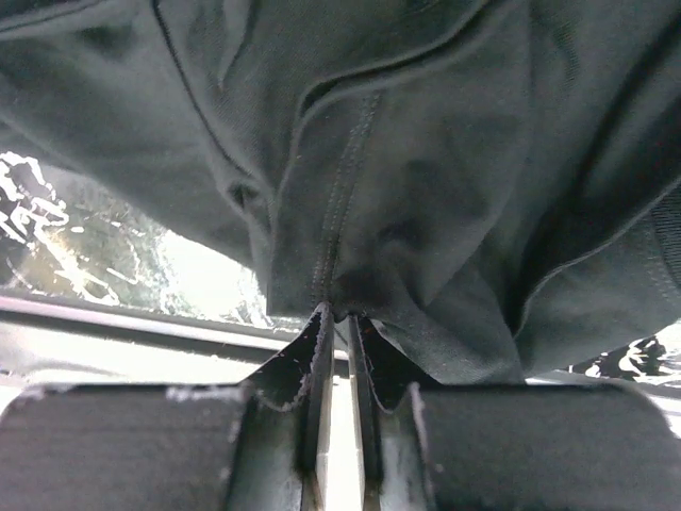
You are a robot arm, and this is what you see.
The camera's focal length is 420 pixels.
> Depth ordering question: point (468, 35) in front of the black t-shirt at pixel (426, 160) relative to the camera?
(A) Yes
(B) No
A
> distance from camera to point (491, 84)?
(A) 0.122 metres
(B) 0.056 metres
A
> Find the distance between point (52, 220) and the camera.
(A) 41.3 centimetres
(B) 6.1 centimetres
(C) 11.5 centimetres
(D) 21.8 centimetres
D
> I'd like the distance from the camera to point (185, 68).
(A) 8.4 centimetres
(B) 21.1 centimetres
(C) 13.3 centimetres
C
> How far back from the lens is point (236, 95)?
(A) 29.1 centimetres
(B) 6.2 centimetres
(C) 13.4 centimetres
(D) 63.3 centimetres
C
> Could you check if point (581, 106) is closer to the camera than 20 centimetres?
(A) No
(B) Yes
B
